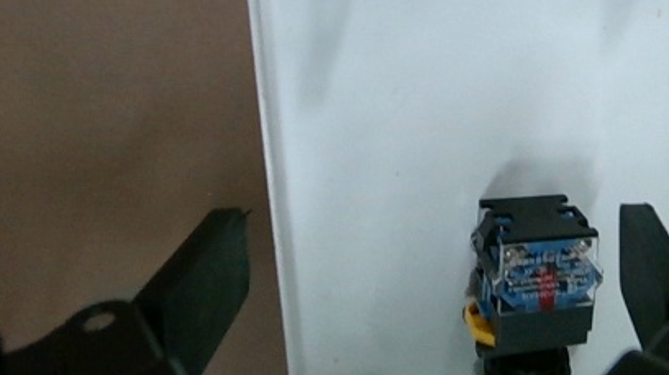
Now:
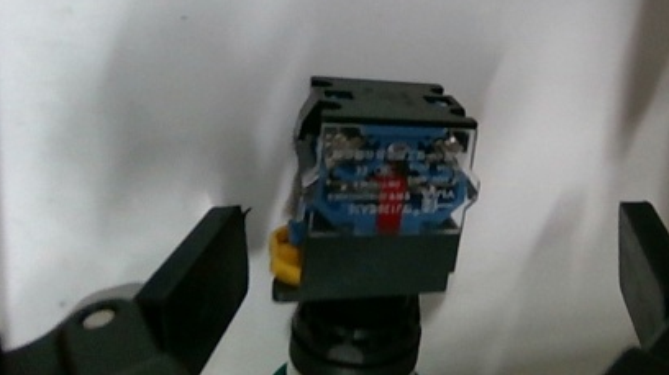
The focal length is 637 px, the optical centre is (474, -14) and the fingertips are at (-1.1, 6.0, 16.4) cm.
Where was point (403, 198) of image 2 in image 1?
[554, 286]
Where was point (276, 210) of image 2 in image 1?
[462, 289]
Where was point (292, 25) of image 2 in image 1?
[466, 169]
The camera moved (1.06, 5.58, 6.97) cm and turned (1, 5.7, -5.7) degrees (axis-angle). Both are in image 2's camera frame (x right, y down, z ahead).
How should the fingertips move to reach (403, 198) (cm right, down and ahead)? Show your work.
In image 1: (554, 286)
Lens distortion: small
Corrected for the turn = (554, 286) rotated by (-1, -5.7, 5.7) degrees = (460, 301)
Shift in y = 301 − 198 = 103 px
Pixels from centre = 301 − (-14) = 315 px
Depth = (focal length × move down − pixels from centre × move ahead) / shift = (637 × 5.58 − 315 × 6.97) / 103 = (3554.46 − 2195.55) / 103 = 1358.91 / 103 = 13.2 cm
Right of the camera = (x − centre x) × depth / focal length = (403 − 474) × 13.2 / 637 = -1.5 cm
Down from the camera = (y − centre y) × depth / focal length = (198 − (-14)) × 13.2 / 637 = 4.4 cm
From the fingertips = (right, down, depth) − fingertips = (-1.5, 4.4, 13.2) − (-1.1, 6.0, 16.4) = (-0.4, -1.6, -3.2) cm
Would the fingertips close on that exact spot? no
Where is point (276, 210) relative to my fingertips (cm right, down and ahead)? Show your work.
In image 1: (462, 289)
Lens distortion: small
Corrected for the turn = (462, 289) rotated by (-1, -5.7, 5.7) degrees = (367, 300)
Shift in x = 367 − 276 = 91 px
Pixels from centre = 367 − 474 = -107 px
Depth = (focal length × move right − pixels from centre × move ahead) / shift = (637 × 1.06 − (-107) × 6.97) / 91 = (675.22 − (-745.79)) / 91 = 1421.01 / 91 = 15.6 cm
Right of the camera = (x − centre x) × depth / focal length = (276 − 474) × 15.6 / 637 = -4.8 cm
Down from the camera = (y − centre y) × depth / focal length = (210 − (-14)) × 15.6 / 637 = 5.5 cm
From the fingertips = (right, down, depth) − fingertips = (-4.8, 5.5, 15.6) − (-1.1, 6.0, 16.4) = (-3.7, -0.5, -0.8) cm
Would the fingertips close on that exact spot? maybe
